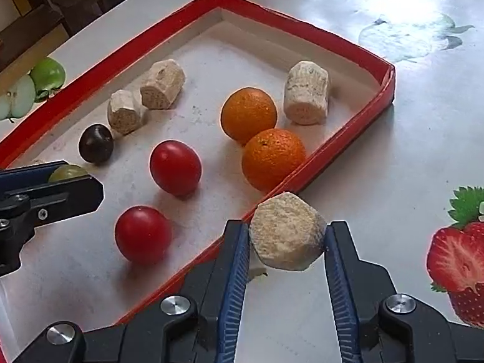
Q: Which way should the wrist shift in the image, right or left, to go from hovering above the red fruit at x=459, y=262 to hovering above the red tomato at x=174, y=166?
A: Left
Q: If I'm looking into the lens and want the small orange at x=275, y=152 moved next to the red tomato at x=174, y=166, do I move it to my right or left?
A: Right
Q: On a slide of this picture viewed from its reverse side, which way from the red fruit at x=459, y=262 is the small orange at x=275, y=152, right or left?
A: Right
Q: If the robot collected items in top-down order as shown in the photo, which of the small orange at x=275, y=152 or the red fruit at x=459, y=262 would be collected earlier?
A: The small orange
